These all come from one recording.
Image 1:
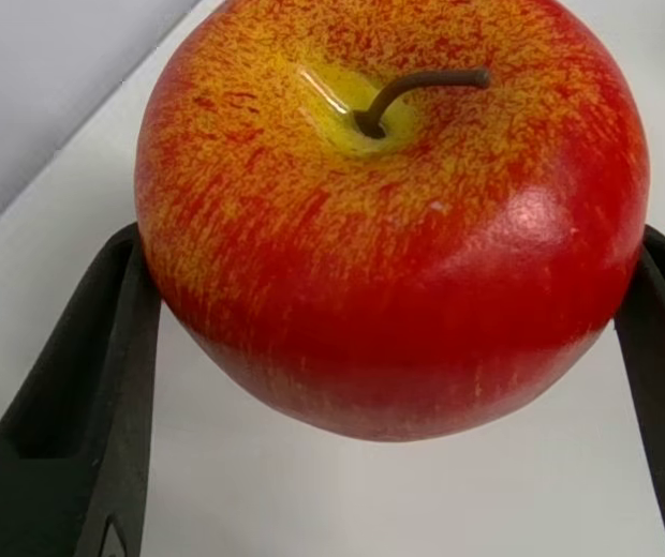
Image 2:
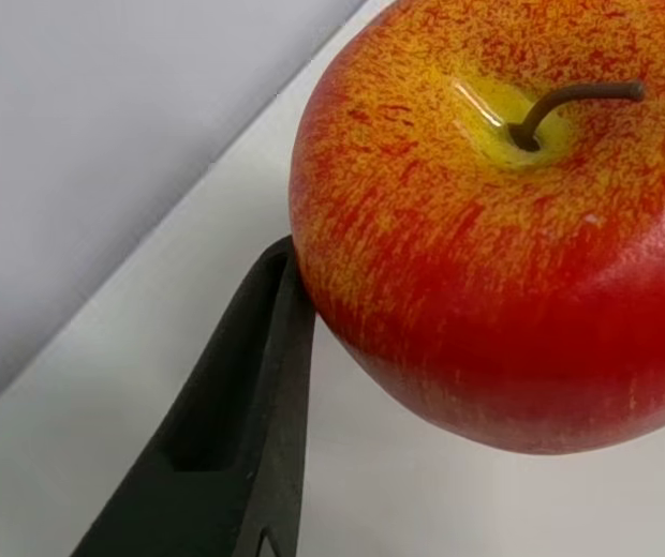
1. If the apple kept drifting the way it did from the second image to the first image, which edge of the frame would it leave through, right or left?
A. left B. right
A
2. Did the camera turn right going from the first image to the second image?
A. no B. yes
A
